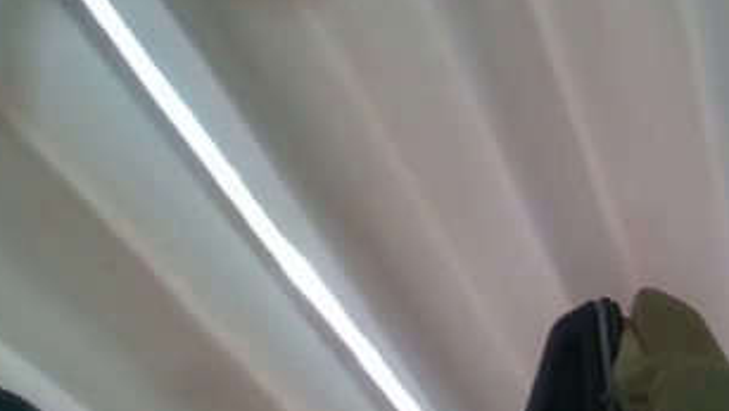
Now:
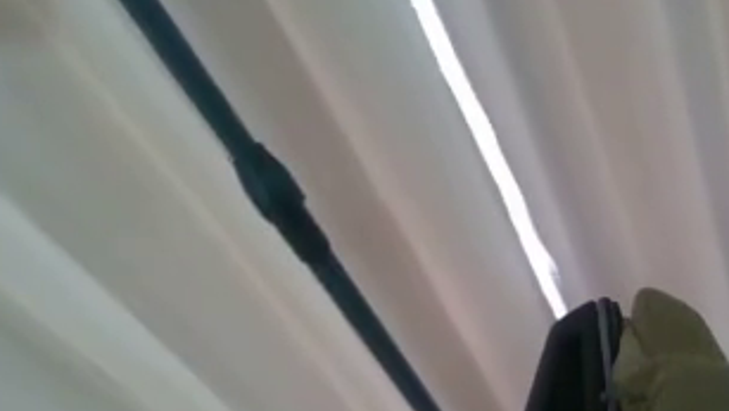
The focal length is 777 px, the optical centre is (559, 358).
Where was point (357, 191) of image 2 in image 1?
[195, 345]
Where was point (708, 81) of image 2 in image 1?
[581, 224]
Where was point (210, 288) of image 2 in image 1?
out of view
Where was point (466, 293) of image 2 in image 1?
out of view
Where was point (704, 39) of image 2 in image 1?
[570, 184]
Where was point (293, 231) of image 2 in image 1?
out of view
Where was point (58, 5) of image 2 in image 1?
out of view
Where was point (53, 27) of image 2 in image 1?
out of view
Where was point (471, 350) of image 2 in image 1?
out of view
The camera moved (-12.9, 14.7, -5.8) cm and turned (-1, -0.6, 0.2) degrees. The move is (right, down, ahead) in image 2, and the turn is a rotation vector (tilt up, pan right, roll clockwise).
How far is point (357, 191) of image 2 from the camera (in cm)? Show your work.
In image 1: (195, 345)
Lens distortion: small
Without the rotation = (195, 345) rotated by (1, 0.6, -0.2) degrees = (205, 333)
Shift in x = 205 - 357 = -152 px
Pixels from centre = 205 - 559 = -354 px
Depth = (focal length · move right - pixels from centre · move ahead) / shift = (777 · (-12.9) - (-354) · (-5.8)) / (-152) = (-10023.3 - 2053.2) / (-152) = -12076.5 / (-152) = 79.5 cm
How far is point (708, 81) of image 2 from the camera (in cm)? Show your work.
In image 1: (581, 224)
Lens distortion: small
Without the rotation = (581, 224) rotated by (1, 0.6, -0.2) degrees = (589, 210)
Shift in y = 210 - 81 = 129 px
Pixels from centre = 210 - 358 = -148 px
Depth = (focal length · move down - pixels from centre · move ahead) / shift = (777 · 14.7 - (-148) · (-5.8)) / 129 = (11421.9 - 858.4) / 129 = 10563.5 / 129 = 81.9 cm
